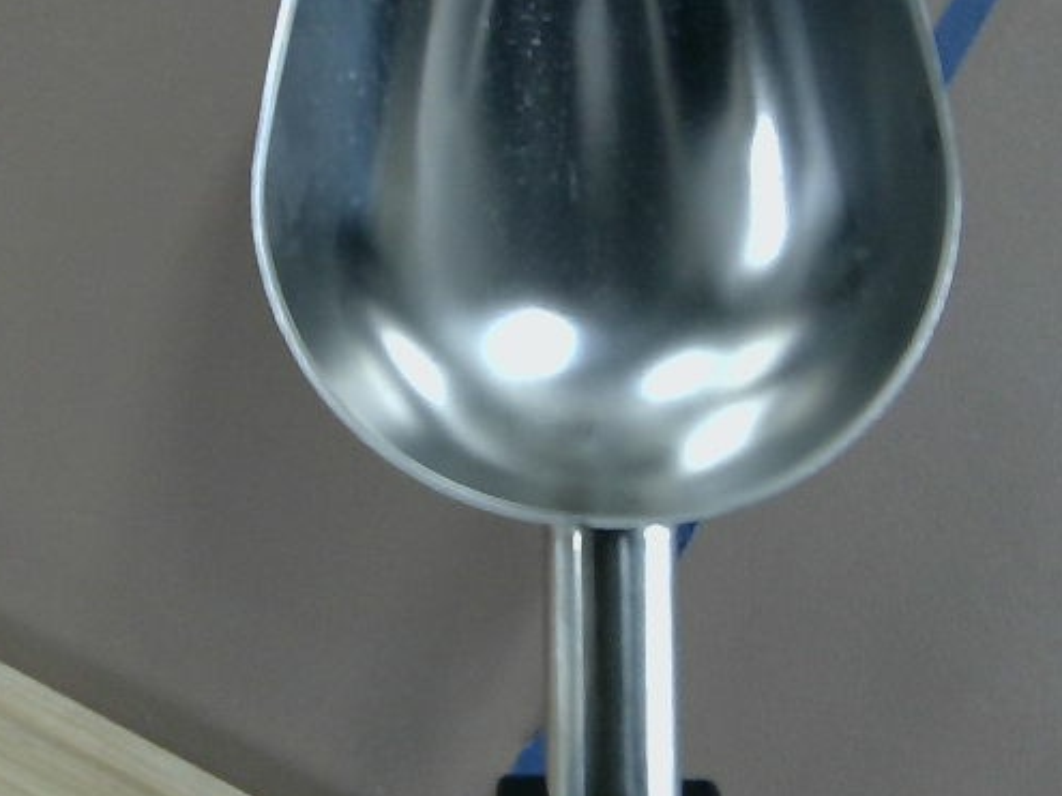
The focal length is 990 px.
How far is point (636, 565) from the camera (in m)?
0.10
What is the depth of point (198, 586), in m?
0.24
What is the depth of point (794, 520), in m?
0.24
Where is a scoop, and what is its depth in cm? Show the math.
Pixel: (610, 185)
Opposite edges: (273, 304), (940, 304)
Size in pixels = 940 - 273 = 667 px
Actual size ≈ 8.8 cm
Distance = focal length * actual size / size in pixels = 990 * 8.8 / 667 = 13.1 cm
